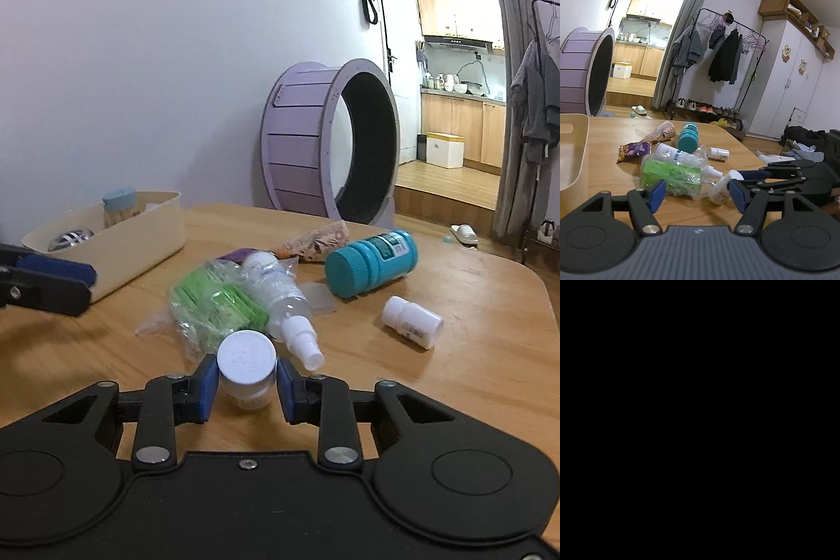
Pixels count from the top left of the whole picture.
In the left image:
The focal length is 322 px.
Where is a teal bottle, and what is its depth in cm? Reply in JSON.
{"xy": [371, 263], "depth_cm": 26.2}
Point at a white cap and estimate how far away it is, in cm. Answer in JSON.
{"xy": [246, 358], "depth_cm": 13.9}
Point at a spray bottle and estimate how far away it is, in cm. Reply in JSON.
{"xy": [291, 310], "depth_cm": 22.6}
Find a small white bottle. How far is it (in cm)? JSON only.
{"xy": [412, 321], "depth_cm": 21.4}
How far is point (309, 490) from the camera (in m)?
0.044
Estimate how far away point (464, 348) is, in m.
0.206
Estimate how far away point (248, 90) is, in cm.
111.8
